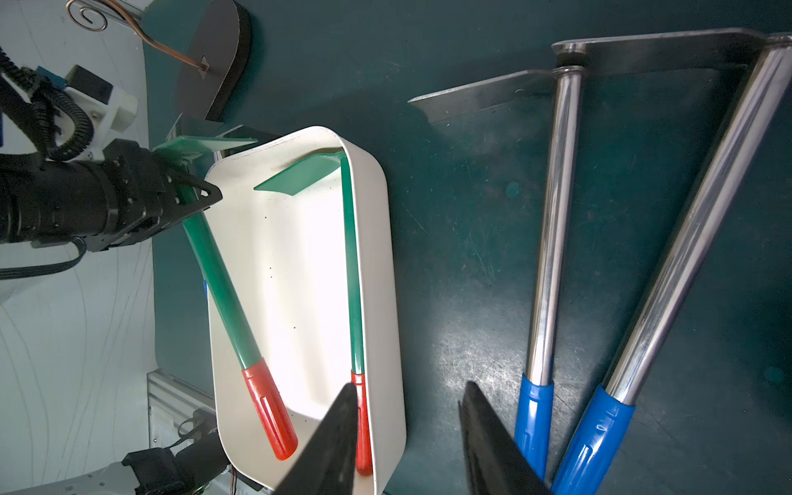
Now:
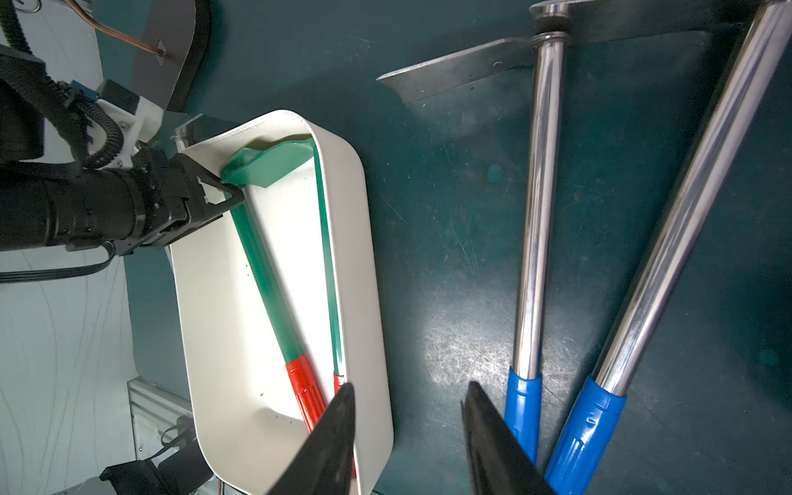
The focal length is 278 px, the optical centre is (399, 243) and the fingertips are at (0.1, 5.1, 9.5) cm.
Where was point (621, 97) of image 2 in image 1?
[634, 125]
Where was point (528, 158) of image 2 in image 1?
[545, 178]
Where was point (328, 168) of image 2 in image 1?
[357, 179]
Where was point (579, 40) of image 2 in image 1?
[596, 73]
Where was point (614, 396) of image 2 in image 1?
[624, 405]
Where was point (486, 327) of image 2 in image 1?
[500, 335]
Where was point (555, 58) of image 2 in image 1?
[573, 88]
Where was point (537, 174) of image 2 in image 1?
[553, 192]
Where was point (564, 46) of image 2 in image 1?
[581, 78]
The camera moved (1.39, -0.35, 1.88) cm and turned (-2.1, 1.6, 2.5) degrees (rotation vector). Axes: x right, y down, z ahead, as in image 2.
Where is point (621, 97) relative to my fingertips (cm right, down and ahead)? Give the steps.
Match in image 1: (634, 125)
Lens distortion: small
Without the rotation = (634, 125) rotated by (2.1, -1.6, -2.5) degrees = (619, 106)
Disparity in y = 106 - 97 = 9 px, too small to triangulate
Depth ≈ 20.2 cm
Right of the camera ≈ 16.2 cm
Down from the camera ≈ -9.9 cm
Offset = (right, down, depth) - fingertips = (16.2, -9.9, 20.2) - (0.1, 5.1, 9.5) = (16.1, -15.0, 10.7) cm
Would the fingertips close on that exact spot? no
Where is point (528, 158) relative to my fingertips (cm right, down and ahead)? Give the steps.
Match in image 1: (545, 178)
Lens distortion: small
Without the rotation = (545, 178) rotated by (2.1, -1.6, -2.5) degrees = (533, 162)
Disparity in x = 533 - 528 = 5 px, too small to triangulate
Depth ≈ 23.2 cm
Right of the camera ≈ 10.7 cm
Down from the camera ≈ -6.6 cm
Offset = (right, down, depth) - fingertips = (10.7, -6.6, 23.2) - (0.1, 5.1, 9.5) = (10.6, -11.7, 13.7) cm
Would the fingertips close on that exact spot? no
